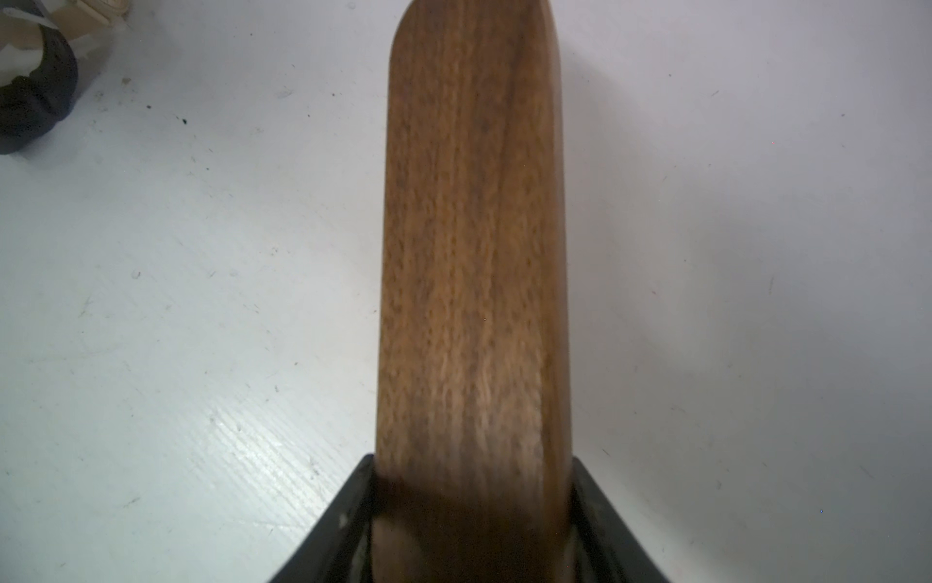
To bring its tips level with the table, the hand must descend 6.2 centimetres.
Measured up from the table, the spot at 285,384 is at 0.0 centimetres.
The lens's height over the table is 16.3 centimetres.
